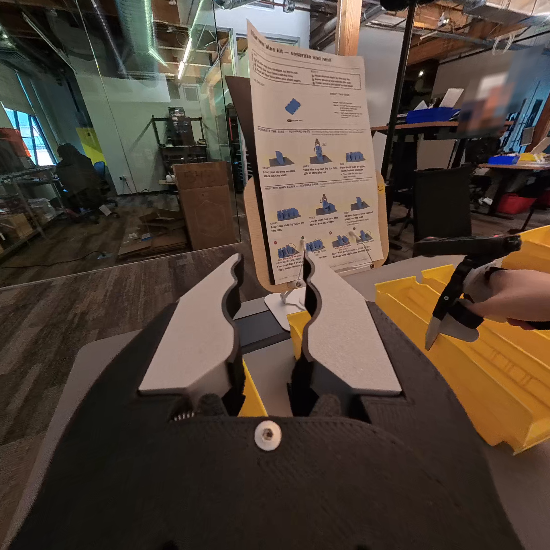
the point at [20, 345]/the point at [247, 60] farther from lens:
The point at [247, 60].
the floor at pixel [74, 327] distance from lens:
1.67 m.
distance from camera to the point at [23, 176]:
3.25 m.
